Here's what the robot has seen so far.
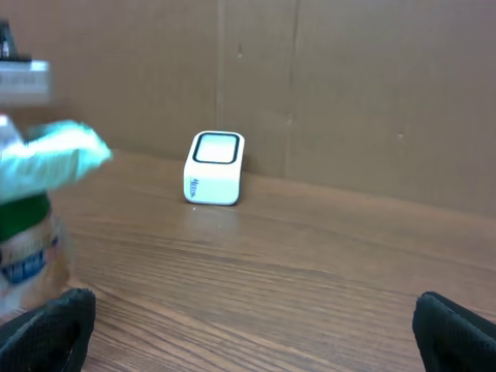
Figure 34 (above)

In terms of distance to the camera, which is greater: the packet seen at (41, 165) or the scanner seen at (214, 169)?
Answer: the scanner
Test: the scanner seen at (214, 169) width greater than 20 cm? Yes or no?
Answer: no
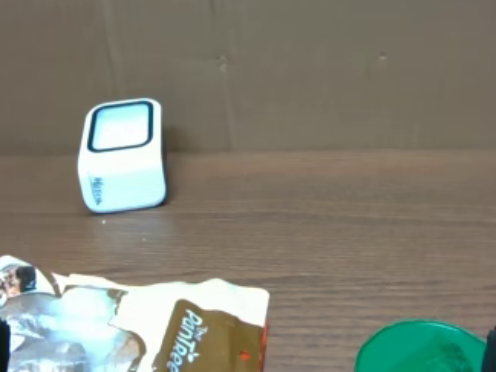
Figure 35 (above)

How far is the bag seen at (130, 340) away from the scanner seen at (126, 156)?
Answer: about 23.3 cm
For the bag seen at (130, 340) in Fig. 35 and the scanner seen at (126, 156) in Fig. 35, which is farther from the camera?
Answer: the scanner
